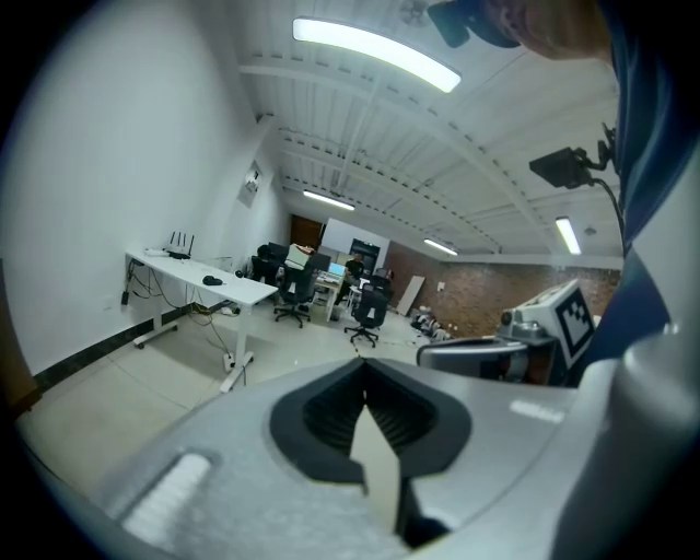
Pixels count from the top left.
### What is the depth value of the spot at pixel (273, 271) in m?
roughly 2.71m

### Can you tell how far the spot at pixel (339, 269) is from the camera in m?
roughly 3.46m

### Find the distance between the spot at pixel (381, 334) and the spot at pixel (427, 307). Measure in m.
roughly 3.10m

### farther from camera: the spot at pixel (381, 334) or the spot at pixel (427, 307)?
the spot at pixel (427, 307)

